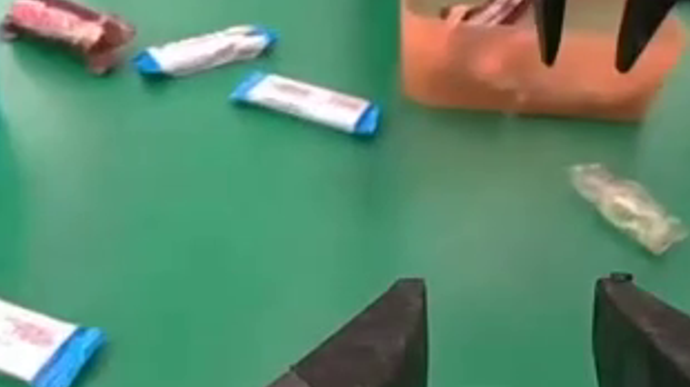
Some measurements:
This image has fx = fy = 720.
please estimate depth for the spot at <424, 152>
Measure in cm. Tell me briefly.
Maybe 43.8 centimetres.
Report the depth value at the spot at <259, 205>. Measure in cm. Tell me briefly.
About 39.9 centimetres.
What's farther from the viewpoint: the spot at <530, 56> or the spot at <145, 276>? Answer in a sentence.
My answer is the spot at <530, 56>.
